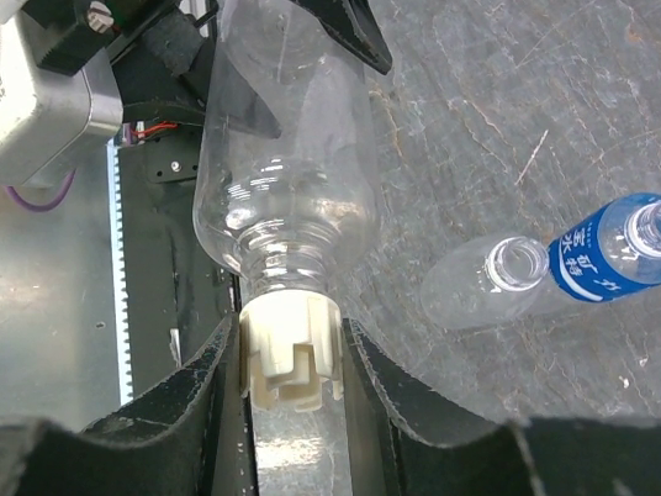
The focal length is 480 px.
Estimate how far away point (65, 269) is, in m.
0.523
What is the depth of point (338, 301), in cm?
48.3
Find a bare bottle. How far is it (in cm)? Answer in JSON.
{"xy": [484, 281], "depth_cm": 29.0}
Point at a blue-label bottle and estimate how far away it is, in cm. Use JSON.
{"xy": [614, 262], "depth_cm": 29.1}
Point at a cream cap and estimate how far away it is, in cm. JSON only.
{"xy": [289, 354], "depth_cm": 13.1}
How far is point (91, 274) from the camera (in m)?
0.518
